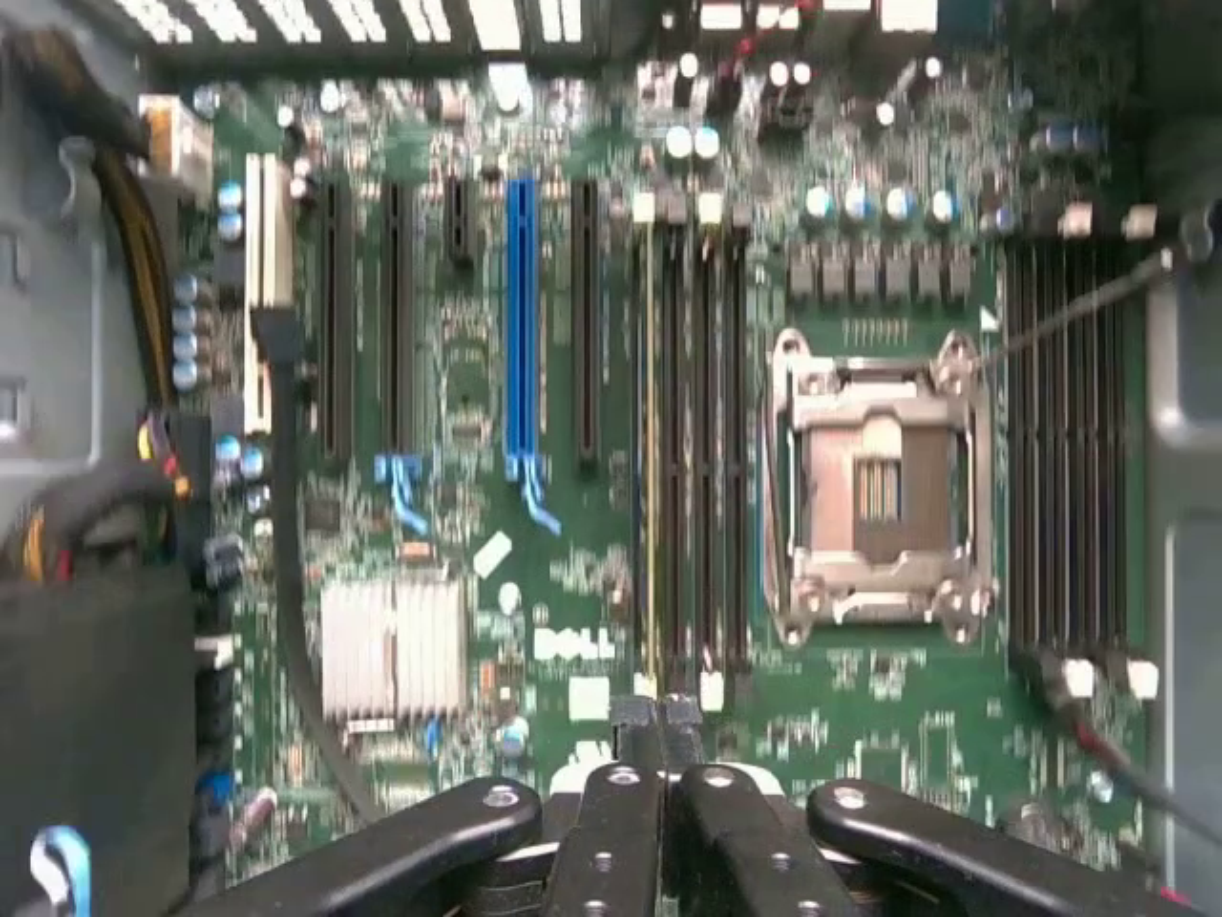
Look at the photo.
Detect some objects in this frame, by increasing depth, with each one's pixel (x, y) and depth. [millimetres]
1. black cable: [1100, 749], 216 mm
2. black cable: [277, 333], 227 mm
3. blue expansion slot: [522, 461], 237 mm
4. silver heatsink: [392, 648], 237 mm
5. black RAM slot: [398, 331], 241 mm
6. black RAM slot: [337, 243], 242 mm
7. black RAM slot: [461, 195], 242 mm
8. black RAM slot: [1018, 300], 243 mm
9. black RAM slot: [585, 199], 244 mm
10. black RAM slot: [705, 600], 244 mm
11. black RAM slot: [673, 589], 244 mm
12. black RAM slot: [737, 526], 245 mm
13. silver CPU socket: [877, 476], 245 mm
14. black RAM slot: [640, 279], 245 mm
15. black RAM slot: [1116, 440], 247 mm
16. green motherboard: [543, 323], 248 mm

